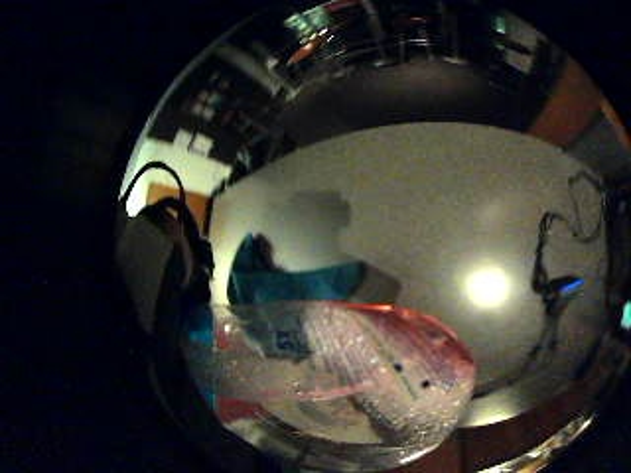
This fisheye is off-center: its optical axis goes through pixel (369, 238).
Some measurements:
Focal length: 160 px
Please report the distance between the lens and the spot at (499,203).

That's 17.9 cm.

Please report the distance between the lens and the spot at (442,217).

That's 21.4 cm.

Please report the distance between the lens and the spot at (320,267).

That's 29.7 cm.

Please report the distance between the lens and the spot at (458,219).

That's 20.5 cm.

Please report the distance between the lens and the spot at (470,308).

That's 18.4 cm.

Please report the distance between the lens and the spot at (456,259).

That's 20.2 cm.

